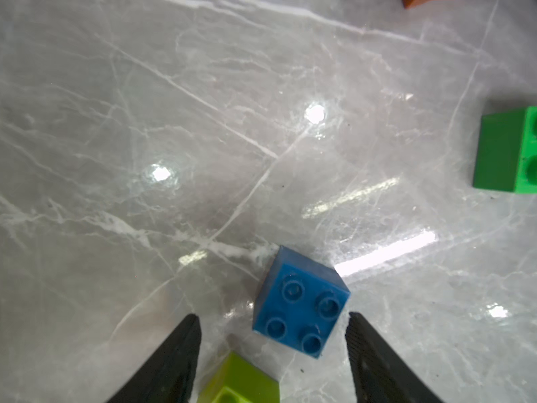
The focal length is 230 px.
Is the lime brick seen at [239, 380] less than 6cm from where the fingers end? Yes
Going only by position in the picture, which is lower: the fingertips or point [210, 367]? In the picture, point [210, 367] appears lower than the fingertips.
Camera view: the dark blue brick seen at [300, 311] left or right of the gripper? Right for the dark blue brick seen at [300, 311].
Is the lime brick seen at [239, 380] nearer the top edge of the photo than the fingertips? No.
